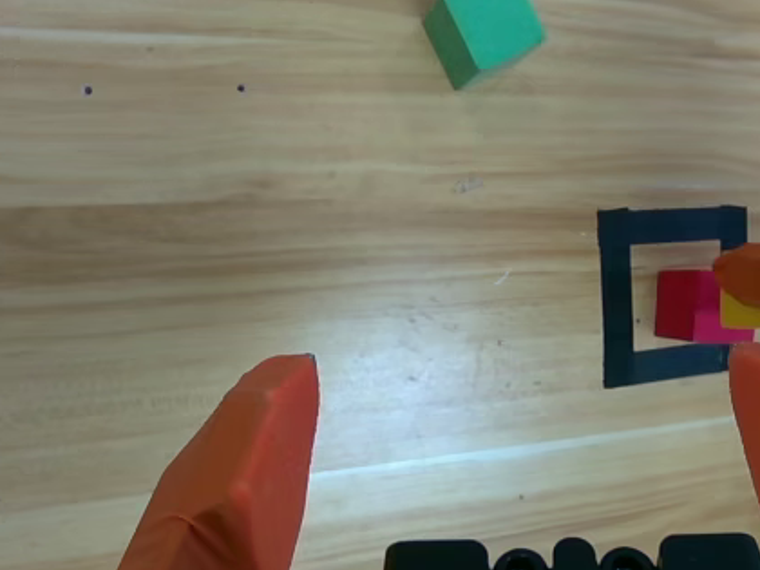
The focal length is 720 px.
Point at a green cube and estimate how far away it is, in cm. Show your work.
Pixel: (480, 26)
Opposite edges: (434, 49), (528, 2)
Apparent size = √((528 - 434)² + (49 - 2)²) = 105 px
Actual size ≈ 5.3 cm
Distance = focal length × actual size / apparent size = 720 × 5.3 / 105 = 36.3 cm
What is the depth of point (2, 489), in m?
0.324
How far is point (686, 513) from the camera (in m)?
0.442
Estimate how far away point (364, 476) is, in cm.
37.7
